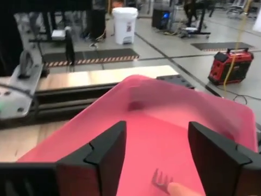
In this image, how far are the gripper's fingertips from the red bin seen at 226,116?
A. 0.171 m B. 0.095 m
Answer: A
